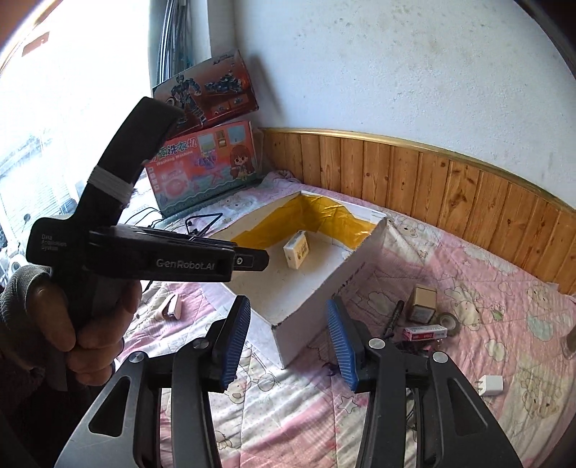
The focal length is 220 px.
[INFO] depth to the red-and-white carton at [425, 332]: 10 in.
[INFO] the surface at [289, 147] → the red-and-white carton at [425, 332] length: 27 in.
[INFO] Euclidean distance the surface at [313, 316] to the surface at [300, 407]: 5 in.
